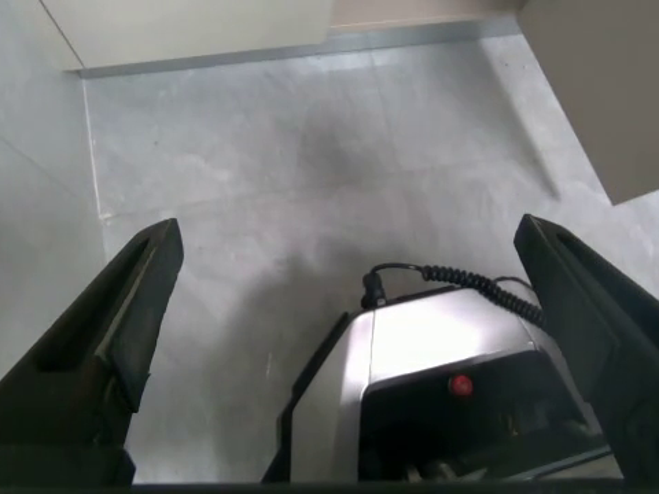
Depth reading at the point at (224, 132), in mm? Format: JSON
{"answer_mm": 843}

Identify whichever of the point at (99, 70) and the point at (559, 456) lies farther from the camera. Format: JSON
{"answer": "point at (99, 70)"}

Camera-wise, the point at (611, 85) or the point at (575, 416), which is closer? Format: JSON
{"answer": "point at (575, 416)"}

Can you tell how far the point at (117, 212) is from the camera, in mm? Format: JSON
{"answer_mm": 786}

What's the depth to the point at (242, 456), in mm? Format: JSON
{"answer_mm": 742}

